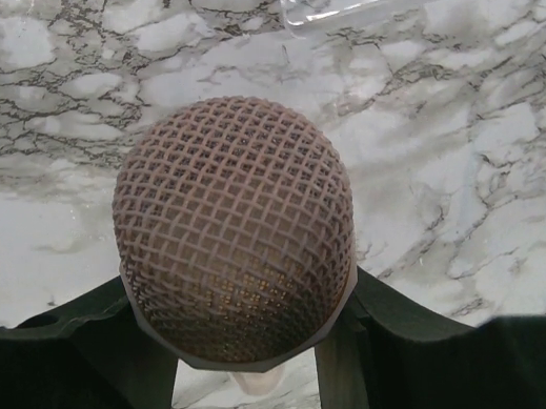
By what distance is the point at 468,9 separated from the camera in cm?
20.9

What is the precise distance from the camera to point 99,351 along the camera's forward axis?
0.064m

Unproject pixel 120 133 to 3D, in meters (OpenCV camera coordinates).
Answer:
(-0.075, -0.035, 0.200)

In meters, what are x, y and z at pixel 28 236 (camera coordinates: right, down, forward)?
(-0.129, 0.017, 0.216)

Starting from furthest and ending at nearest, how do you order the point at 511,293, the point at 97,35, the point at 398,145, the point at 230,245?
the point at 511,293 > the point at 398,145 > the point at 97,35 > the point at 230,245

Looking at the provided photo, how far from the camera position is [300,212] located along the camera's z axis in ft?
0.244

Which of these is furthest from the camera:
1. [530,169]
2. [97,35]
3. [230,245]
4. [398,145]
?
[530,169]

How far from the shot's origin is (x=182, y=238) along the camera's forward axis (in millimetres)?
76

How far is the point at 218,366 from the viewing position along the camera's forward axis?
88 mm

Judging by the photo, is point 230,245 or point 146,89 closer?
point 230,245

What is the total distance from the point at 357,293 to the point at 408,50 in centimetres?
16.6

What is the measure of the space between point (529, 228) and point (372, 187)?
13.8 centimetres

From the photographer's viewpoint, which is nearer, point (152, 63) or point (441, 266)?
point (152, 63)

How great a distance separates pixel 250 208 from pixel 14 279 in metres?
0.211

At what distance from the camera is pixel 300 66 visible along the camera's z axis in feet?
0.669

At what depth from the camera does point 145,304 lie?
0.084 m

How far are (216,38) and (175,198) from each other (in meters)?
0.135

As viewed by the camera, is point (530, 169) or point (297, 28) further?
point (530, 169)

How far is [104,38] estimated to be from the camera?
0.587 ft

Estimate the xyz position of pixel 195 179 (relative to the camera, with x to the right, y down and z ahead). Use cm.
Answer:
(-1.5, -0.5, 7.7)

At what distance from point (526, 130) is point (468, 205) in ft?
0.189

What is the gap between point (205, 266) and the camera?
0.248 feet

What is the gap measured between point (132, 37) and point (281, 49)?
2.73 inches
